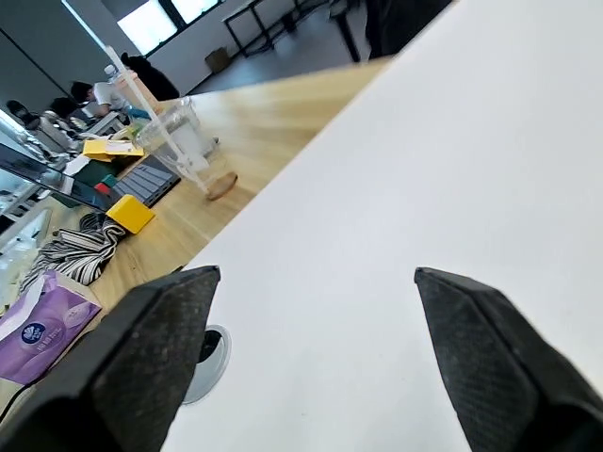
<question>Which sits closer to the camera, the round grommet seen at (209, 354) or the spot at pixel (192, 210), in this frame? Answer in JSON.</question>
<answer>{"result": "round grommet seen at (209, 354)"}</answer>
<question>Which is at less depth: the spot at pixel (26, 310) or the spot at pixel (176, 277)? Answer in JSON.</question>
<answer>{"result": "spot at pixel (176, 277)"}</answer>
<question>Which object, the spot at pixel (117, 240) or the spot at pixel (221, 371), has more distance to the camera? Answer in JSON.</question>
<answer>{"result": "spot at pixel (117, 240)"}</answer>
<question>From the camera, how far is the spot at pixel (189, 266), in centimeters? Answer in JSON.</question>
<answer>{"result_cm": 32.7}</answer>
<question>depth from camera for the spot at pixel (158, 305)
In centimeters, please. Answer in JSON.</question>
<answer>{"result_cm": 6.5}</answer>
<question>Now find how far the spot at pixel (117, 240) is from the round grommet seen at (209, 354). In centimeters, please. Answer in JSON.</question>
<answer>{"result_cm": 40.8}</answer>
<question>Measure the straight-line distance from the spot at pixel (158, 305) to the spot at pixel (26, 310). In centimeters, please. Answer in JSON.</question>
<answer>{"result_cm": 45.7}</answer>
